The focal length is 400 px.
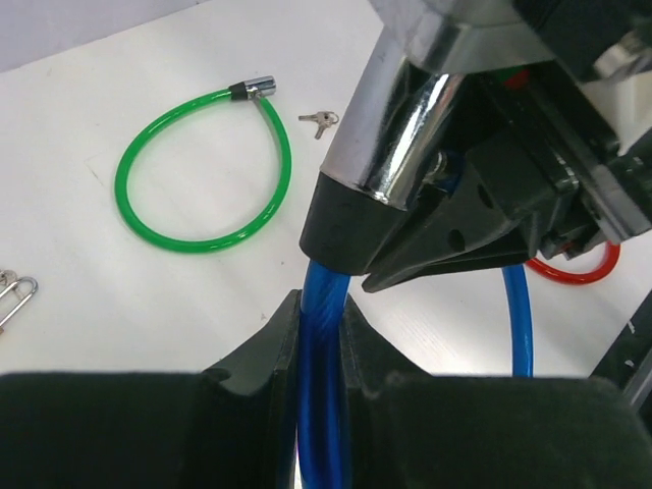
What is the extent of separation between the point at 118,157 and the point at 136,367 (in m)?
0.24

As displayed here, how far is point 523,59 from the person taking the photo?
67mm

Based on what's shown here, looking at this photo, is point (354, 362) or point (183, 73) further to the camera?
point (183, 73)

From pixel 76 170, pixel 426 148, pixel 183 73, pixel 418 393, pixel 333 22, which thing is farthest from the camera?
pixel 333 22

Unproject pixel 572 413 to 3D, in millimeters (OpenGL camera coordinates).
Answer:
(20, -14, -32)

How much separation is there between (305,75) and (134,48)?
0.744ft

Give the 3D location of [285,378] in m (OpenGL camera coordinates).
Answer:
(-0.008, -0.025, -0.076)

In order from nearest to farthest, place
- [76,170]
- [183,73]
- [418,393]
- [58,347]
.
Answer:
1. [418,393]
2. [58,347]
3. [76,170]
4. [183,73]

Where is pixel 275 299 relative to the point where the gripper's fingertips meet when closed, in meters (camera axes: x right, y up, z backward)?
(-0.050, -0.031, -0.252)

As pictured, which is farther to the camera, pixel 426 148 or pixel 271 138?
pixel 271 138

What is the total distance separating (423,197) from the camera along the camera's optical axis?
145 mm

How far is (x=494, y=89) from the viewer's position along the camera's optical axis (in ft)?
0.32

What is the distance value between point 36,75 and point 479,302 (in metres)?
0.59

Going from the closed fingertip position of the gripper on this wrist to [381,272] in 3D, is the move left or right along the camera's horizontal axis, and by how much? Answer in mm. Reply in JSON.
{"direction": "right", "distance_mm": 28}

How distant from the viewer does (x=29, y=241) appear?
0.39 metres

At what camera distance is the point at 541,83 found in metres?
0.10

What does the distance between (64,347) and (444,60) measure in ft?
1.32

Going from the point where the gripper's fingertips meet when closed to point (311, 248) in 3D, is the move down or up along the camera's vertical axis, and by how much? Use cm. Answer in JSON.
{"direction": "up", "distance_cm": 1.9}

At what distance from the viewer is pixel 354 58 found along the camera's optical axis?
1.890 ft

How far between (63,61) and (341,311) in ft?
1.85

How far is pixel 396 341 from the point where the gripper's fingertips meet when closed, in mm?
273

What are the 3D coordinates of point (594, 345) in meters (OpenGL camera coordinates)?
(0.295, -0.106, -0.434)

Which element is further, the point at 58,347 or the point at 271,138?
the point at 271,138

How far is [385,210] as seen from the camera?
0.10 metres

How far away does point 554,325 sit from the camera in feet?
1.44

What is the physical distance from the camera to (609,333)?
1.459 feet

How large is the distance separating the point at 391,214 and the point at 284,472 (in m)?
0.06
